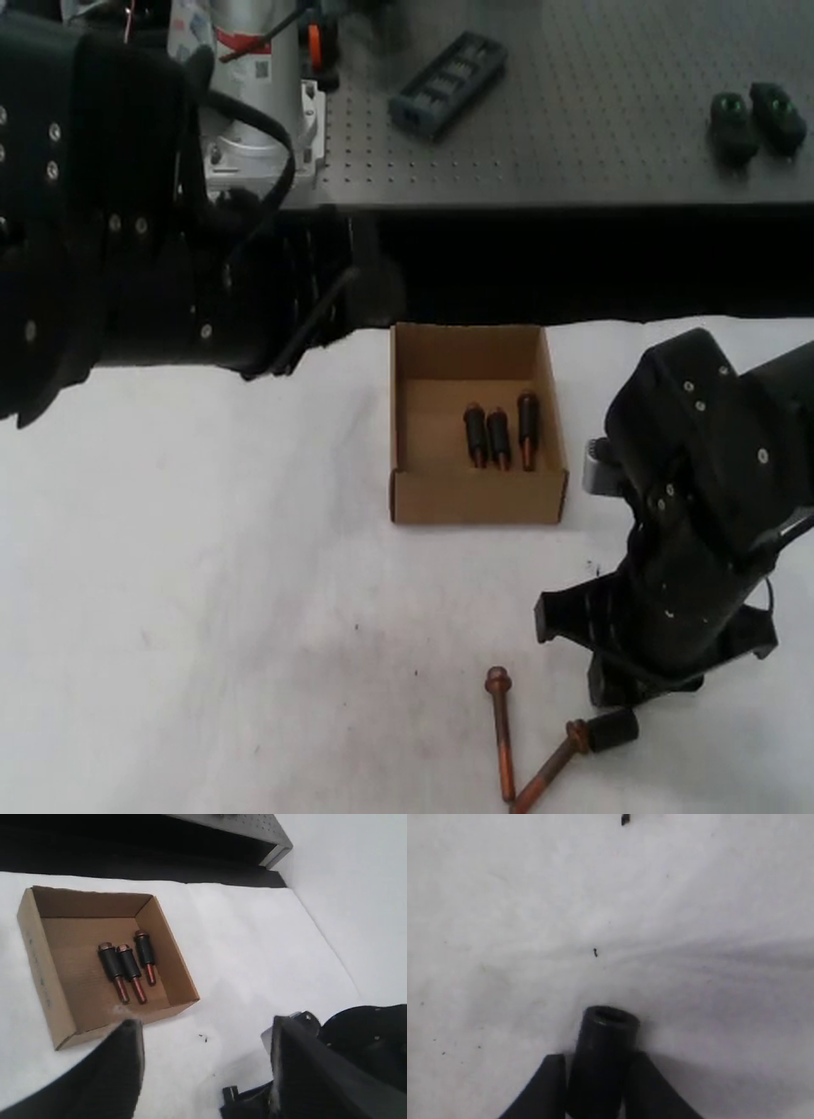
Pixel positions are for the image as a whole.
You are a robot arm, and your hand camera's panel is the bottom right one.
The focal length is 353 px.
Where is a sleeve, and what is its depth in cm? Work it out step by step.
Pixel: (606, 1030)
Edge pixels: (573, 1059), (625, 1071)
Size in the image = sqrt((625 - 573)^2 + (1071 - 1059)^2) = 53 px
Physical size: about 1.6 cm
Distance = focal length * physical size / size in the image = 353 * 1.6 / 53 = 10.7 cm
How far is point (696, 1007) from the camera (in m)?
0.116
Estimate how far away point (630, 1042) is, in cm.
10.8
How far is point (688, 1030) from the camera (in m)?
0.117
